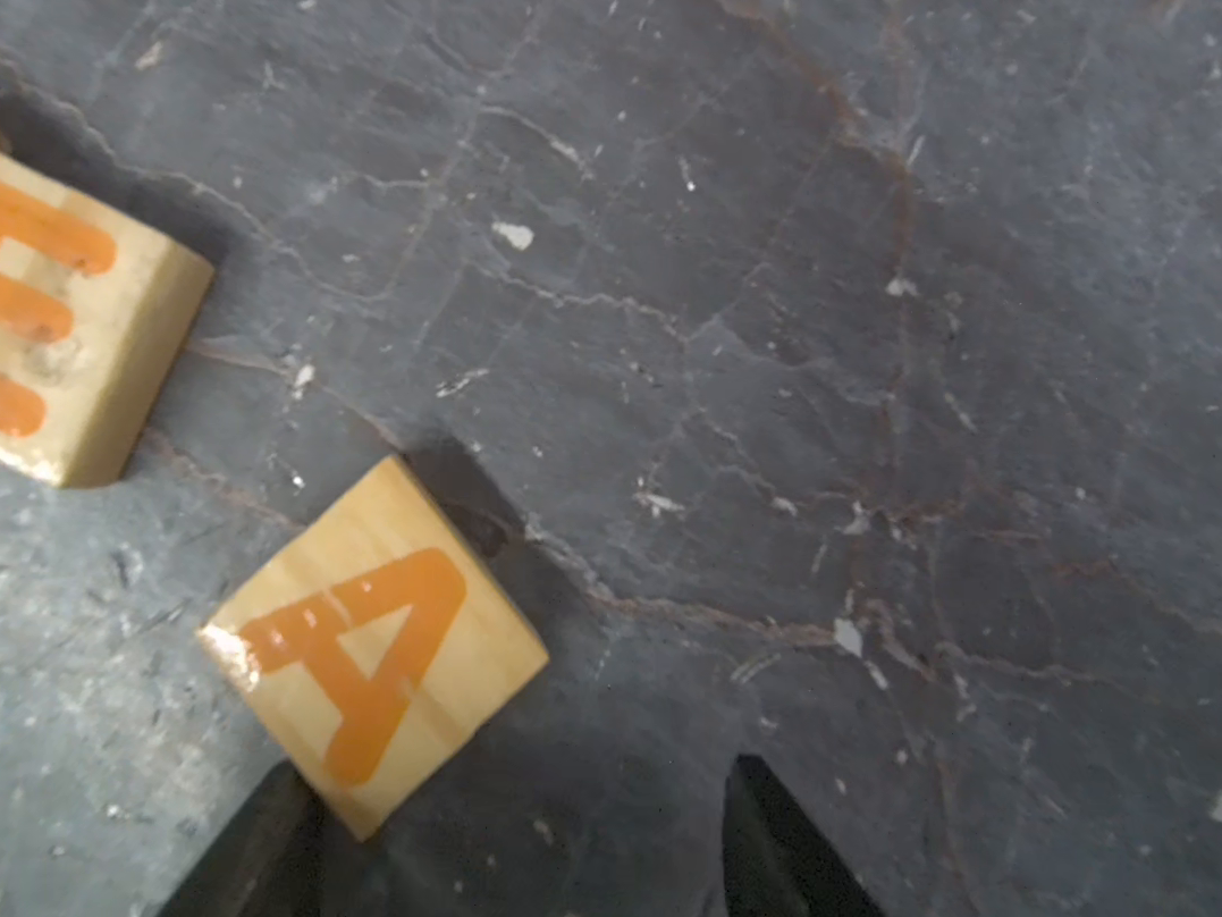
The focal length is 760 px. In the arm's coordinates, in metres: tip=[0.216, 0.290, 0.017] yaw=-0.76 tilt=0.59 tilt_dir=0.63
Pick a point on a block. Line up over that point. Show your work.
Block: at (377, 647)
Where the gripper would land: (523, 796)
Offset right in the image ≈ -0.019 m
Offset up in the image ≈ 0.021 m
Image right, in the arm's axes = (cos(yaw), sin(yaw)) = (cos(-0.76), sin(-0.76)) = (0.725, -0.689)
Image up, in the arm's axes = (-sin(yaw), cos(yaw)) = (0.689, 0.725)
Move = offset right × image right + offset up × image up = -0.019 × (0.725, -0.689) + 0.021 × (0.689, 0.725) = (0.001, 0.028) m
Target = tip + move = (0.216, 0.290) + (0.001, 0.028) = (0.217, 0.318) m
Length of the move = √(0.001² + 0.028²) = 0.028 m
Lined up before the move (within 0.02 m)? 0.028 ≥ 0.02, so no
